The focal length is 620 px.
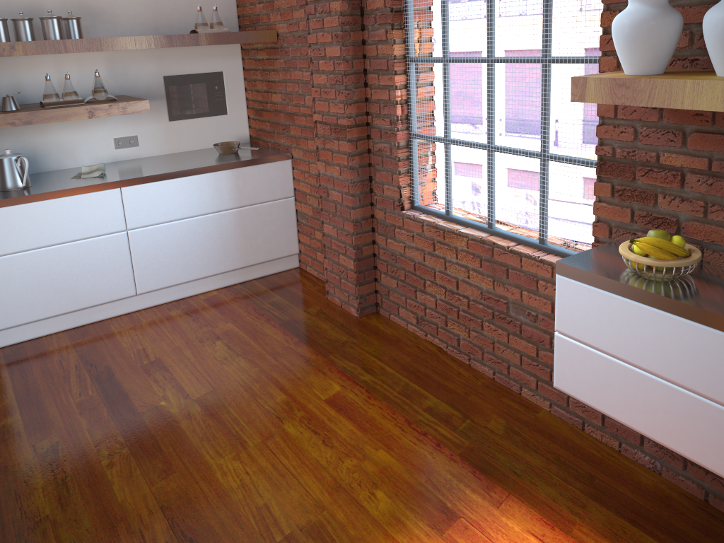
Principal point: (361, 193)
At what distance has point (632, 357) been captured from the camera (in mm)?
1907

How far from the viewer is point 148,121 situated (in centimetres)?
452

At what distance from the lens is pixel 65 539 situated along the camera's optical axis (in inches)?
85.0

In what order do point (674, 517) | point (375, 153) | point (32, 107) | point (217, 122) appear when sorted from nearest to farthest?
point (674, 517)
point (375, 153)
point (32, 107)
point (217, 122)

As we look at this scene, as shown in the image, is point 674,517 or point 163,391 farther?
point 163,391

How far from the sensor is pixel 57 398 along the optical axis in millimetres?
3045

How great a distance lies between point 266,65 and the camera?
4495mm

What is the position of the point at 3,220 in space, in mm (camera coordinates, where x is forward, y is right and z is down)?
(3482, -2009, 151)

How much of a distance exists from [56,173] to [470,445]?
124 inches

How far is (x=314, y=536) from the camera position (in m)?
2.11

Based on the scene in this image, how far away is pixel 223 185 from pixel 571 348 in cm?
269

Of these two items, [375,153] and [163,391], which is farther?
[375,153]

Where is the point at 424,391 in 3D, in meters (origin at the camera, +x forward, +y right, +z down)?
(2.93, 0.29, 0.93)

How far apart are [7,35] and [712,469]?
3.92m

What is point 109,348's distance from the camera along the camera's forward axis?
11.6 ft

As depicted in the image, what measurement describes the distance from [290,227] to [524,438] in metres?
2.40

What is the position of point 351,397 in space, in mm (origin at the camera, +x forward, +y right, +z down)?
(2910, -48, 957)

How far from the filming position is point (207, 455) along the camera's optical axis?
2556mm

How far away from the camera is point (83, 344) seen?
3.59 metres

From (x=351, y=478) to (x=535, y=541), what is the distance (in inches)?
27.5

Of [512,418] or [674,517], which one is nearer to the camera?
[674,517]

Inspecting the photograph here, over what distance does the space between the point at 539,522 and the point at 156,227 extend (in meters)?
2.81

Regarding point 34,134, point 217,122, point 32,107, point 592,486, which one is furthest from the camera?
point 217,122
